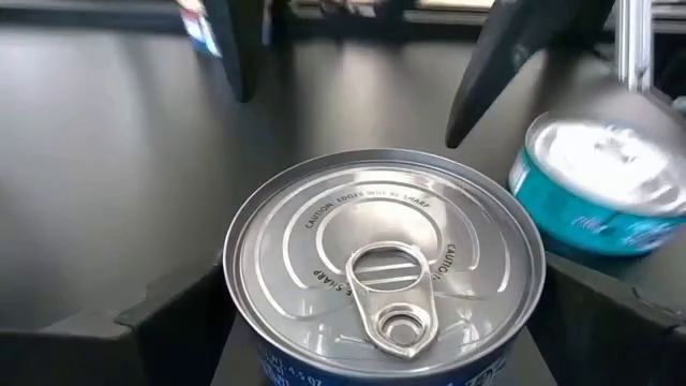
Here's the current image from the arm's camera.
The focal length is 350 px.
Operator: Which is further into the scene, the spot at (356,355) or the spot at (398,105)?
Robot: the spot at (398,105)
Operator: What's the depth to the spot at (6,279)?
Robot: approx. 6.0 inches
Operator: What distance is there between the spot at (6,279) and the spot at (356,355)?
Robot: approx. 6.8 inches
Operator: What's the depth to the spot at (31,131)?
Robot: approx. 9.2 inches
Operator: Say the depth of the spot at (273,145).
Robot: approx. 9.1 inches
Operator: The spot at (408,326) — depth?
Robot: approx. 2.9 inches
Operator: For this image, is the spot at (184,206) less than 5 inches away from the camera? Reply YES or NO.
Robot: NO
